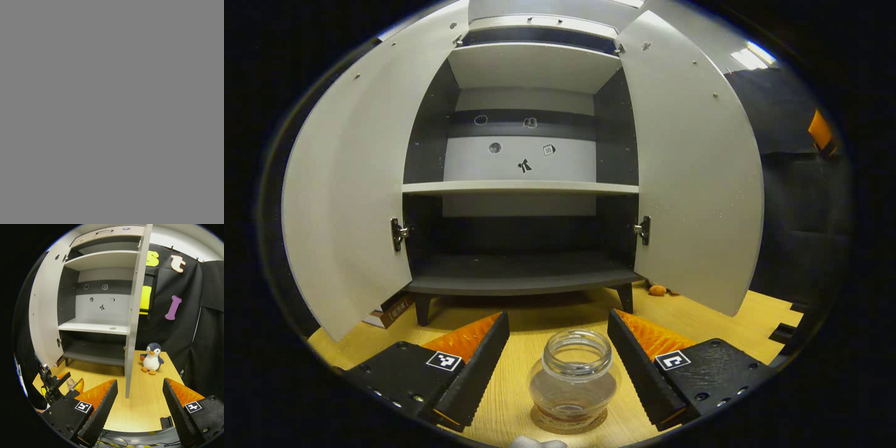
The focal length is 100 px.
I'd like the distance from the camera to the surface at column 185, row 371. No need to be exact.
~941 mm
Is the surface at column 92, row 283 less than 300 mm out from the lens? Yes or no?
no
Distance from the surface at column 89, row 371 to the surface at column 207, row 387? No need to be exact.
~1123 mm
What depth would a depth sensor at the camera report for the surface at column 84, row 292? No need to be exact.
~605 mm
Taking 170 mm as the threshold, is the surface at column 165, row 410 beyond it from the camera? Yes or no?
yes
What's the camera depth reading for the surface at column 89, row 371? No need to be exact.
~638 mm
